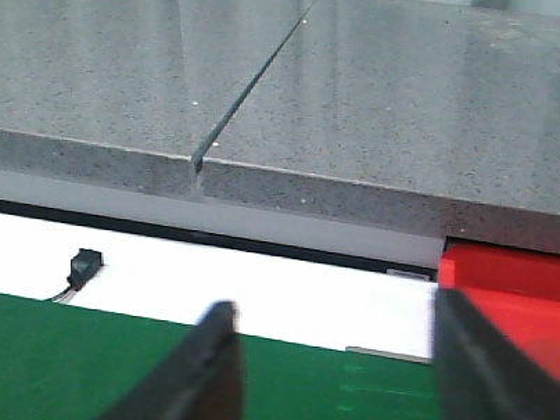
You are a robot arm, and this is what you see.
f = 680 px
depth reading for the spot at (312, 261): 0.639m
the spot at (434, 239) distance from the spot at (550, 343): 0.172m
viewer distance to the spot at (222, 157): 0.597m
straight-line distance the spot at (312, 261) to the spot at (496, 380): 0.556m
farther from lens, the spot at (268, 81) or the spot at (550, 343): the spot at (268, 81)
the spot at (496, 380) depth from viewpoint: 0.084m
the spot at (214, 72) vs the spot at (434, 239) farther: the spot at (214, 72)
